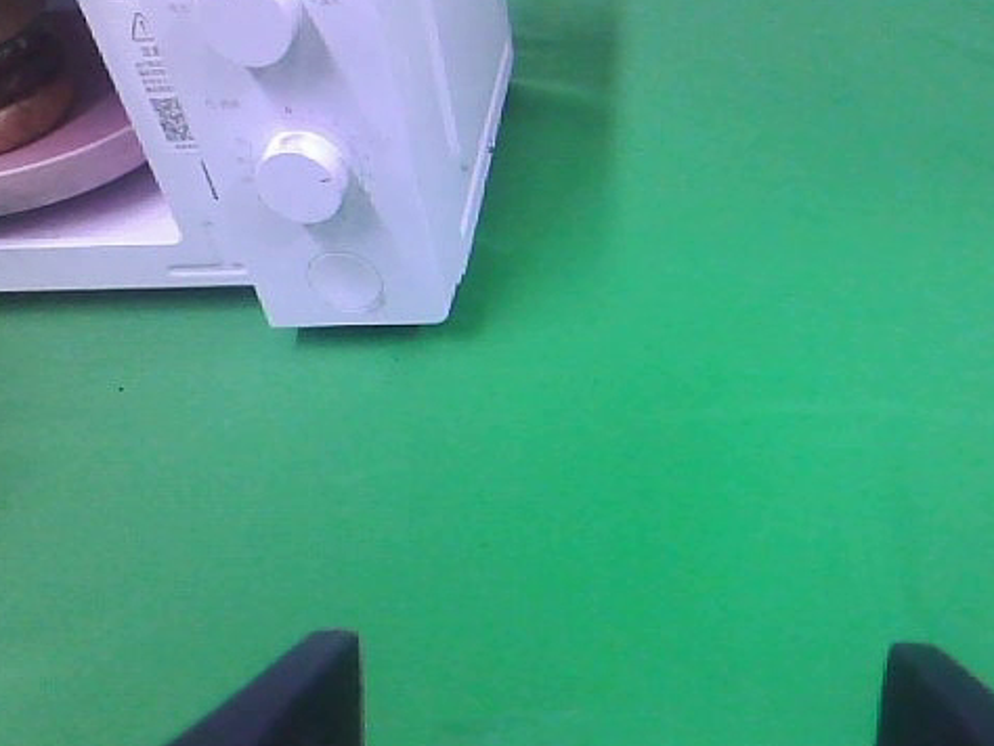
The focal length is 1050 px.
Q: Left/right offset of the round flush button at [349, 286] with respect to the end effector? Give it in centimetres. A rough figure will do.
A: left 13
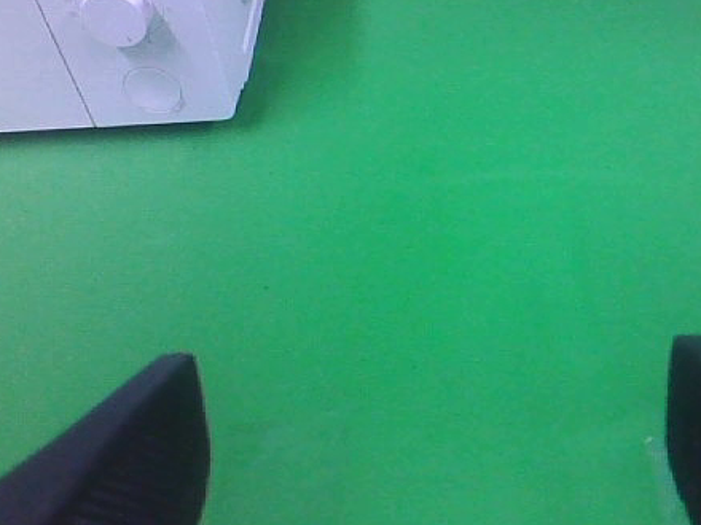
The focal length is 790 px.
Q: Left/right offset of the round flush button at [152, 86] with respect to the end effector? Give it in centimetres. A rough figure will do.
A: left 16
